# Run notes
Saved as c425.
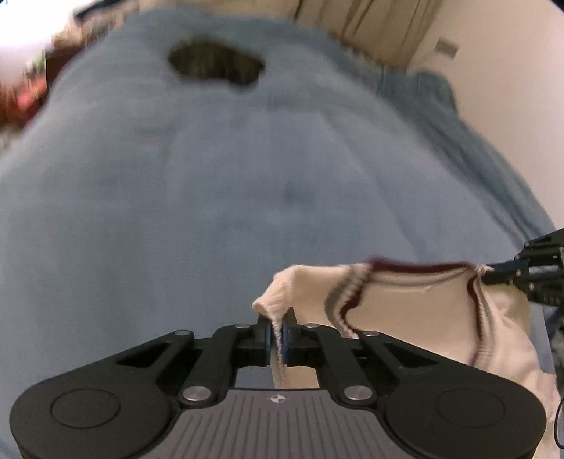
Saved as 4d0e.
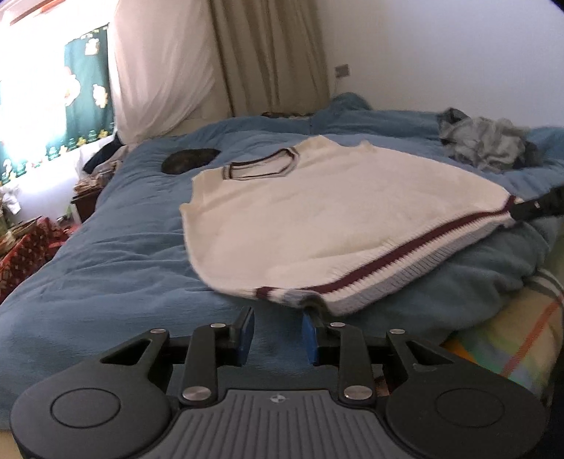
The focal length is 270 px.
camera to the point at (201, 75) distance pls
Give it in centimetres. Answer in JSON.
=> {"value_cm": 163.5}
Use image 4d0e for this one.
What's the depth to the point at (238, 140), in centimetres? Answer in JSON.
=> {"value_cm": 132.6}
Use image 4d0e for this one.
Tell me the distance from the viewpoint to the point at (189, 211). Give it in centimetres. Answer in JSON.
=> {"value_cm": 46.8}
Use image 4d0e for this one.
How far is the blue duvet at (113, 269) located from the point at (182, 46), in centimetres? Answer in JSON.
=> {"value_cm": 188.1}
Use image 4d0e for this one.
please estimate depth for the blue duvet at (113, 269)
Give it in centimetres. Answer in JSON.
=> {"value_cm": 29.0}
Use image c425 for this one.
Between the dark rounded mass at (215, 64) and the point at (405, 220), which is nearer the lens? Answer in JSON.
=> {"value": "point at (405, 220)"}
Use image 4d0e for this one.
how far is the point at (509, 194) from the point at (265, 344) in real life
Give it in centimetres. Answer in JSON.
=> {"value_cm": 38.1}
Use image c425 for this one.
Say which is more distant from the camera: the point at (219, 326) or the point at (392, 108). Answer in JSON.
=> {"value": "point at (392, 108)"}
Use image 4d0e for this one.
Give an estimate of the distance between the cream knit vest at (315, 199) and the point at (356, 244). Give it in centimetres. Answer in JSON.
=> {"value_cm": 16.5}
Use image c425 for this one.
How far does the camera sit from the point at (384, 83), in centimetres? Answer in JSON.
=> {"value_cm": 110.8}
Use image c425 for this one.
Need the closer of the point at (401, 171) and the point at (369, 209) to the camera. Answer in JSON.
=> {"value": "point at (369, 209)"}
